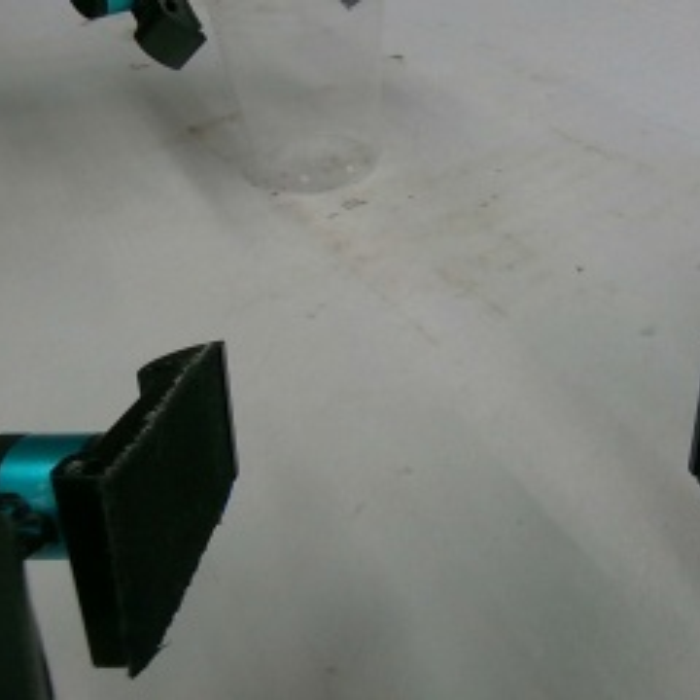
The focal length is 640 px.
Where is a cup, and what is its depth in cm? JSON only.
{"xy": [298, 45], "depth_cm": 20.0}
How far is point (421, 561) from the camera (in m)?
0.129
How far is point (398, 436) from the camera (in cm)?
15.2
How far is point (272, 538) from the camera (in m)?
0.134
